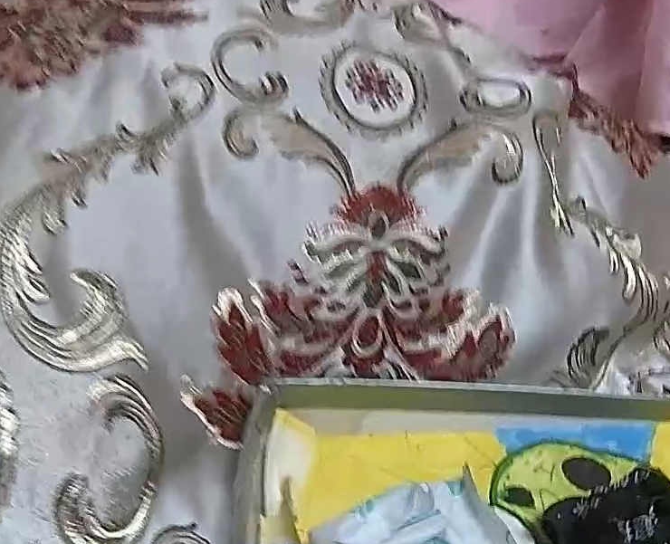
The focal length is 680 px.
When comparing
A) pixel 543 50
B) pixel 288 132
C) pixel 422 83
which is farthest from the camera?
pixel 543 50

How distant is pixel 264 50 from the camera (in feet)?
1.291

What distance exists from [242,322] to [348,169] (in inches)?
3.91

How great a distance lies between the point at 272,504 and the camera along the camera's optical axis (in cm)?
26.2

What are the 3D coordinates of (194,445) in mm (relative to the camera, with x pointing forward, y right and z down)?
(291, -64, 74)

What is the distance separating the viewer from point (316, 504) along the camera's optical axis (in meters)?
0.282

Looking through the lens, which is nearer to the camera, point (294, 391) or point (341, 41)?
point (294, 391)

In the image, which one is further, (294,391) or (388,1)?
(388,1)

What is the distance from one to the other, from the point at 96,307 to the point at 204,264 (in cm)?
5.6

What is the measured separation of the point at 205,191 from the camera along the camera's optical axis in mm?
327

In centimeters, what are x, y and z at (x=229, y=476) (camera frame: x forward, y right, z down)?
(29.3, -4.9, 8.9)

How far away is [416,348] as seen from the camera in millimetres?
340

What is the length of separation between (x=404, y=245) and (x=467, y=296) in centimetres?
4.2

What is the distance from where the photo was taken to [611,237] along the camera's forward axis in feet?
1.242

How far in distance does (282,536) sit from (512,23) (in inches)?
25.76

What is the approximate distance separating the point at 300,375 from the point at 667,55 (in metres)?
0.414

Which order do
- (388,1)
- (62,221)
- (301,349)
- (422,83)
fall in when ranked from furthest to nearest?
1. (388,1)
2. (422,83)
3. (301,349)
4. (62,221)

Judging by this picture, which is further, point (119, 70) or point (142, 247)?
point (119, 70)

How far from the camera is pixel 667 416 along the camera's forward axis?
33.0 cm

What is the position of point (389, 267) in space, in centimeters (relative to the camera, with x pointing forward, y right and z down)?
(33.9, 2.7, -0.2)

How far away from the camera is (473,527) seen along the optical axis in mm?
215

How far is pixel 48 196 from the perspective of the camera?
29.8 cm

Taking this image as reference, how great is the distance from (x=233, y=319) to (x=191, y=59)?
6.19 inches
